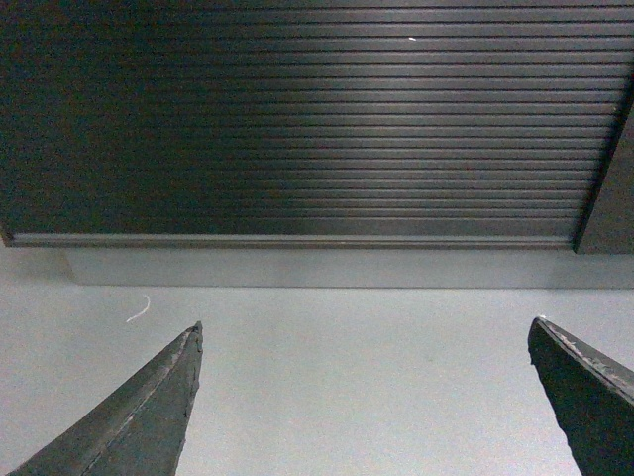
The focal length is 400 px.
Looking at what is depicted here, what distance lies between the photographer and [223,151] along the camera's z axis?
2.631 feet

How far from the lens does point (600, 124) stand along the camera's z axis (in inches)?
30.08

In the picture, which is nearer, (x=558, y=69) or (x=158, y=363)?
(x=158, y=363)

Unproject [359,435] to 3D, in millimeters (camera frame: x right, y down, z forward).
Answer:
(60, 338, 704)

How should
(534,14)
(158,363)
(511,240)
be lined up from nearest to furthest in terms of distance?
(158,363) < (534,14) < (511,240)

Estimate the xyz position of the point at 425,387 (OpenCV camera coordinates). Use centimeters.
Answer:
(20.2, 28.6, 80.1)

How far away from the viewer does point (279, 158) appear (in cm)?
81.3

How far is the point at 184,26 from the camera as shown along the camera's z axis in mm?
684

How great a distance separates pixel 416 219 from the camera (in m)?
0.884

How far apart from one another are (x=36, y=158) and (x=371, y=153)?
0.690 m

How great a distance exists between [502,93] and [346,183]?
34.1 centimetres

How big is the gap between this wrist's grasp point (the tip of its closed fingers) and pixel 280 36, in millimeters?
714

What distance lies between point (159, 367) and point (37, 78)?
877 millimetres

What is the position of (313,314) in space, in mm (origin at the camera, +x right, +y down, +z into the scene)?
(-29, 176, 1010)

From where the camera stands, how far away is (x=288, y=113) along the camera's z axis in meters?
0.765

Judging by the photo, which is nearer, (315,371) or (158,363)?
(158,363)

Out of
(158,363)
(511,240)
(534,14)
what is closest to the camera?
(158,363)

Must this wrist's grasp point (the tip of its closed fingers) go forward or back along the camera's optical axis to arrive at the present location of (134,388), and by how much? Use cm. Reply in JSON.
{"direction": "back", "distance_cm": 2.3}

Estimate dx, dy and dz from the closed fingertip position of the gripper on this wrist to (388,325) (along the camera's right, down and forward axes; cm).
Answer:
(14.7, 17.4, 87.5)

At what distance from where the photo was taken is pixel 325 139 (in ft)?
2.601

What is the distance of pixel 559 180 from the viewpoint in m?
0.824

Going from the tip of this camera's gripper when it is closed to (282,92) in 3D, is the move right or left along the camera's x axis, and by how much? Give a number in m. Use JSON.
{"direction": "left", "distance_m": 0.088}

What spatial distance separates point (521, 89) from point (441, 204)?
0.265 metres

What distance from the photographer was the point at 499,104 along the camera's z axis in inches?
29.72

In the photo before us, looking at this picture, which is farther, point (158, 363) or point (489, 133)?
point (489, 133)

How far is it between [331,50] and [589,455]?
0.740 m

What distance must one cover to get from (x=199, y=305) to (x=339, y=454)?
540mm
